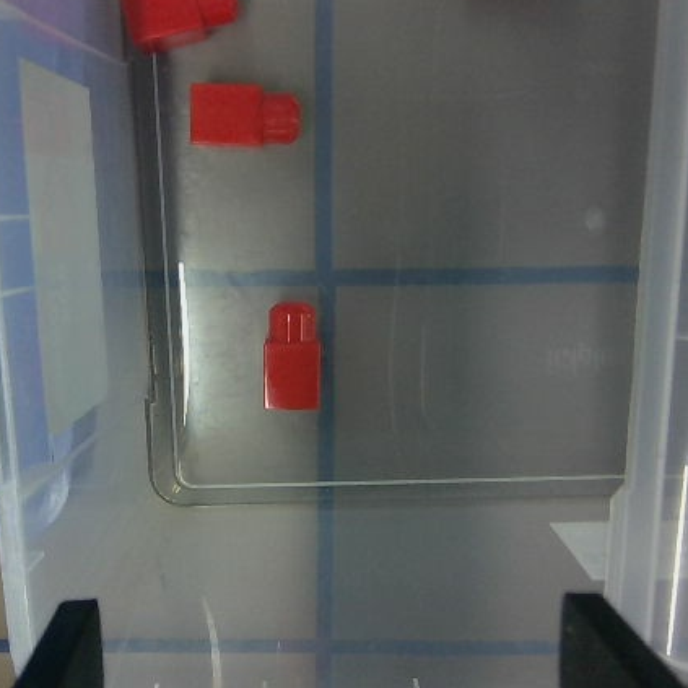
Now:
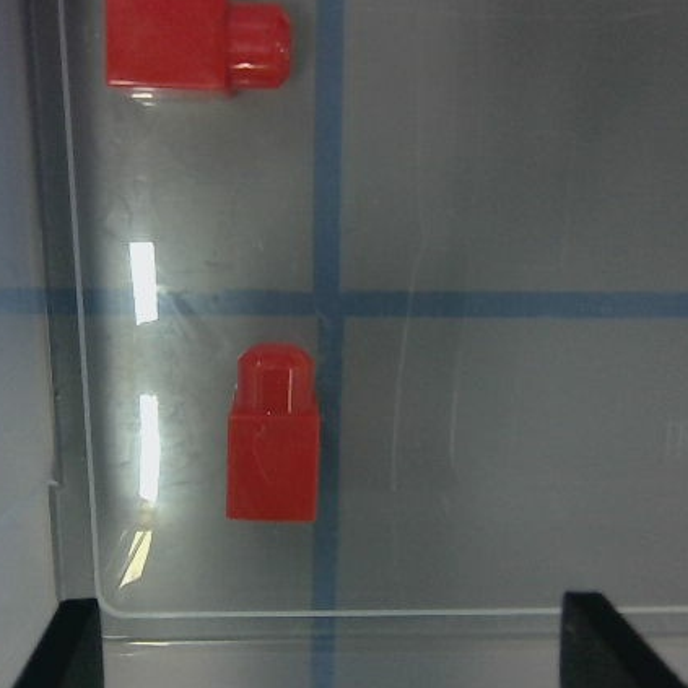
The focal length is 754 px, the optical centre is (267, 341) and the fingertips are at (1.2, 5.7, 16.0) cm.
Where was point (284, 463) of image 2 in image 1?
[299, 372]
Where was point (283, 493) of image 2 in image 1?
[299, 391]
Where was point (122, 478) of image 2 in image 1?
[193, 393]
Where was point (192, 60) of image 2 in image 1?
[241, 128]
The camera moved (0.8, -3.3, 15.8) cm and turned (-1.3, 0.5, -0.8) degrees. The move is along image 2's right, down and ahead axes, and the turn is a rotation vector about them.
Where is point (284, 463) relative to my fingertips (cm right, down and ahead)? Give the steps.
In image 1: (299, 372)
Lens distortion: small
With the camera's turn undone = (299, 372) rotated by (1.3, -0.5, 0.8) degrees = (292, 355)
Shift in y = 355 - 463 = -108 px
Pixels from centre = 355 - 341 = 14 px
Depth = (focal length × move down - pixels from centre × move ahead) / shift = (754 × (-3.3) - 14 × 15.8) / (-108) = (-2488.2 - 221.2) / (-108) = -2709.4 / (-108) = 25.1 cm
Right of the camera = (x - centre x) × depth / focal length = (284 - 267) × 25.1 / 754 = 0.6 cm
Down from the camera = (y - centre y) × depth / focal length = (463 - 341) × 25.1 / 754 = 4.1 cm
Offset = (right, down, depth) - fingertips = (0.6, 4.1, 25.1) - (1.2, 5.7, 16.0) = (-0.6, -1.6, 9.1) cm
Is that point where the fingertips would close? no
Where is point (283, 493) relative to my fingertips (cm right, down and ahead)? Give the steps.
In image 1: (299, 391)
Lens distortion: small
With the camera's turn undone = (299, 391) rotated by (1.3, -0.5, 0.8) degrees = (292, 374)
Shift in y = 374 - 493 = -119 px
Pixels from centre = 374 - 341 = 33 px
Depth = (focal length × move down - pixels from centre × move ahead) / shift = (754 × (-3.3) - 33 × 15.8) / (-119) = (-2488.2 - 521.4) / (-119) = -3009.6 / (-119) = 25.3 cm
Right of the camera = (x - centre x) × depth / focal length = (283 - 267) × 25.3 / 754 = 0.5 cm
Down from the camera = (y - centre y) × depth / focal length = (493 - 341) × 25.3 / 754 = 5.1 cm
Offset = (right, down, depth) - fingertips = (0.5, 5.1, 25.3) - (1.2, 5.7, 16.0) = (-0.7, -0.6, 9.3) cm
Is that point where the fingertips would close? no
